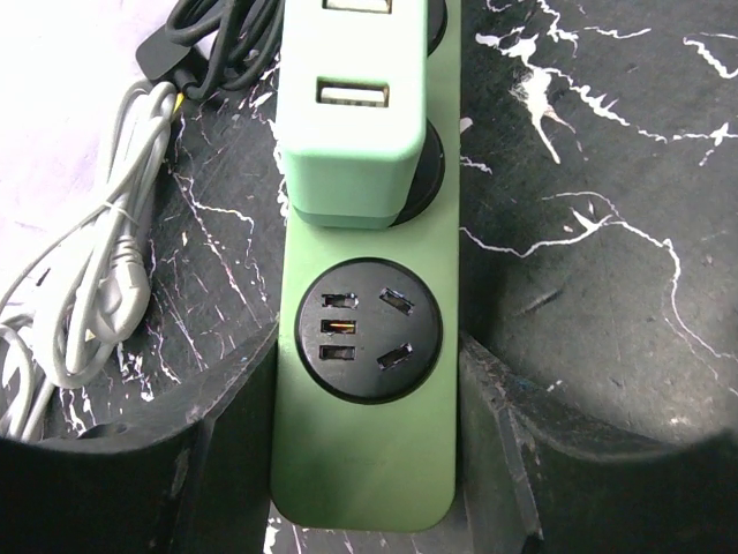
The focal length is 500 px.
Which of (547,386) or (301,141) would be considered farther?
(547,386)

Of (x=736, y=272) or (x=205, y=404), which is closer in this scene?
(x=205, y=404)

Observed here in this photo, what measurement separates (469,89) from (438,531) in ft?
0.47

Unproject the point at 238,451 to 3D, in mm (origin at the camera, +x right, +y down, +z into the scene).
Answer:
(-26, 35, 100)

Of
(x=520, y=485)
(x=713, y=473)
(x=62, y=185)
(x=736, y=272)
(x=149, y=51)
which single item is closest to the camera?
(x=713, y=473)

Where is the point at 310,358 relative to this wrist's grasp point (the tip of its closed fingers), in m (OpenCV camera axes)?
(-0.013, 0.000, -0.029)

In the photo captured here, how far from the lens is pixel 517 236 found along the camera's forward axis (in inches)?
5.92

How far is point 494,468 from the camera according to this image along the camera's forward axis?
3.77 inches

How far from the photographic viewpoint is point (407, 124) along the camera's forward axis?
0.09m

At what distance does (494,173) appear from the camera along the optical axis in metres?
0.16

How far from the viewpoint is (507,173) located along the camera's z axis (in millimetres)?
158

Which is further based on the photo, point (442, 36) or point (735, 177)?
point (442, 36)

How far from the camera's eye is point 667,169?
13.0 centimetres

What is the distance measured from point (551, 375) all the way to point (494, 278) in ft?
0.11

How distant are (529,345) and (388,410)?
0.153ft

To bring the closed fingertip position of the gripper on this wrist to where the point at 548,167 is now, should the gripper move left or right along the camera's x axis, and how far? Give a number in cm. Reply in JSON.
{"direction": "right", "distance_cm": 5.5}

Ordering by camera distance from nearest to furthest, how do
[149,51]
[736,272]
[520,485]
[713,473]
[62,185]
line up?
[713,473] < [520,485] < [736,272] < [149,51] < [62,185]

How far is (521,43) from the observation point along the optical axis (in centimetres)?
16.8

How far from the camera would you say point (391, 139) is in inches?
3.31

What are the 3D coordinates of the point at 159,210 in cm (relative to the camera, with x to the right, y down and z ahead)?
(-12.2, -3.9, 29.1)

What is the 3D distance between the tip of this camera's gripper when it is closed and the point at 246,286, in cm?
9.3

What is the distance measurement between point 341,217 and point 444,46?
6.5 cm

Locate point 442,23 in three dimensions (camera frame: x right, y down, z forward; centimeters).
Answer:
(2.1, -7.3, 14.4)

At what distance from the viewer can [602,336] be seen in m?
0.13

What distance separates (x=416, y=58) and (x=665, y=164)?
0.08 m

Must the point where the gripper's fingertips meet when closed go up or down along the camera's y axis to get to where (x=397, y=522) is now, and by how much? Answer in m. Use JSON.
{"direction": "down", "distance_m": 0.039}
